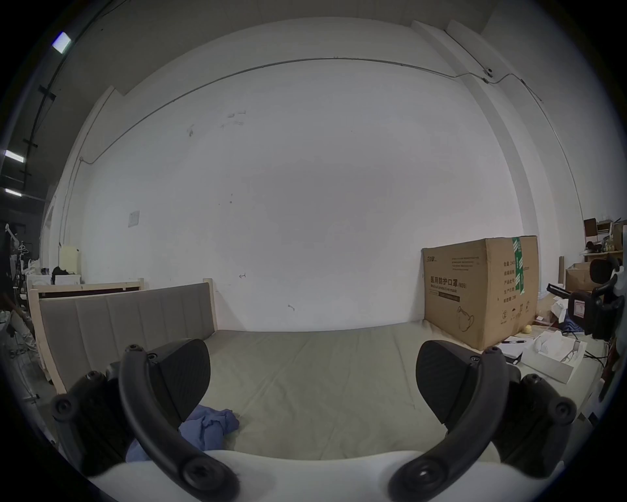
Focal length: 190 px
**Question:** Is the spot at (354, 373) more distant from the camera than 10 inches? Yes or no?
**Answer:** Yes

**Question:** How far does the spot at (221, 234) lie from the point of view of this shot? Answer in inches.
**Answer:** 49.4 inches

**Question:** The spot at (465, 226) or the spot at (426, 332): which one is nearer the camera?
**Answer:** The spot at (426, 332)

